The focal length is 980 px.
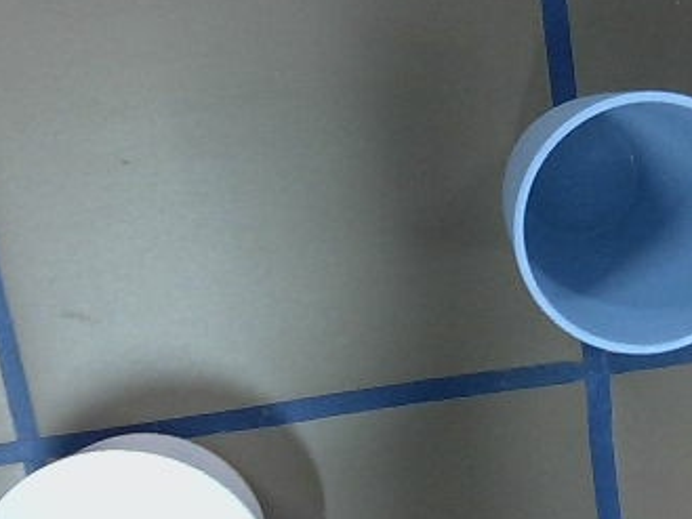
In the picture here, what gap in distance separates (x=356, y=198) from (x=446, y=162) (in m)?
0.04

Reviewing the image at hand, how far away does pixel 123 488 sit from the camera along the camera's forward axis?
1.368ft

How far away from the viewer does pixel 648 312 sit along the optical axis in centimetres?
31.3

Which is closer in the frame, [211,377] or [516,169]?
[516,169]

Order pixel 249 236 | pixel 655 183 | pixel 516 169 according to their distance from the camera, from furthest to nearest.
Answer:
pixel 249 236 → pixel 655 183 → pixel 516 169

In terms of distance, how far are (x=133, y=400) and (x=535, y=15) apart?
0.23 m

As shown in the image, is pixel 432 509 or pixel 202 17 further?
pixel 432 509

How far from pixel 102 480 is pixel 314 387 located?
96 mm

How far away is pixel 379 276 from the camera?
0.40 meters

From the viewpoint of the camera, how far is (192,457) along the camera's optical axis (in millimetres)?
392

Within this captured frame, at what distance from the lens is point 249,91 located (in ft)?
1.25

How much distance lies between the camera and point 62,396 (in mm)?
416

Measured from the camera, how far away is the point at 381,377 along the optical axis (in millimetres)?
407

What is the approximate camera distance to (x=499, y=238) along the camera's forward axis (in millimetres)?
391

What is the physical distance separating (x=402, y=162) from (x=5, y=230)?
0.532 ft

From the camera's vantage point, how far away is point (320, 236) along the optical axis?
394mm

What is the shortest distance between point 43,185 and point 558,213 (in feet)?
0.68

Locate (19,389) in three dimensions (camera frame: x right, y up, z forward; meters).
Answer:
(-0.135, -0.054, 0.416)

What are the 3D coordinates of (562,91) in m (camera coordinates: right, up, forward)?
(0.085, 0.066, 0.376)

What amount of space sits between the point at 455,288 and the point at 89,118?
0.527ft

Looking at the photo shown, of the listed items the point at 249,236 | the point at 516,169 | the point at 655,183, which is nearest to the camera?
the point at 516,169

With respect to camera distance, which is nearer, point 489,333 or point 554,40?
point 554,40

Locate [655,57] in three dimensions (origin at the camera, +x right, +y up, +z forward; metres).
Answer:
(0.120, 0.079, 0.371)
